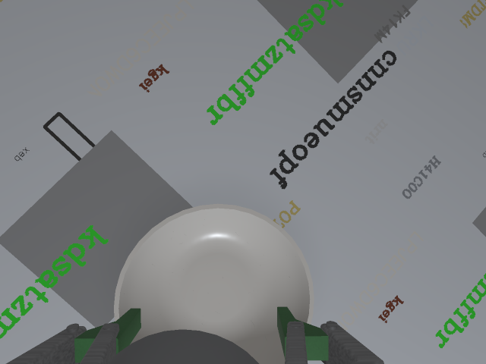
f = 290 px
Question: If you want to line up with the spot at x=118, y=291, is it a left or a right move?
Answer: Left.

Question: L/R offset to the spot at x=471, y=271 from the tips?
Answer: Best guess: 21.7 centimeters right.

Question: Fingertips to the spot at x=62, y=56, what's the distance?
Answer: About 21.5 centimeters.

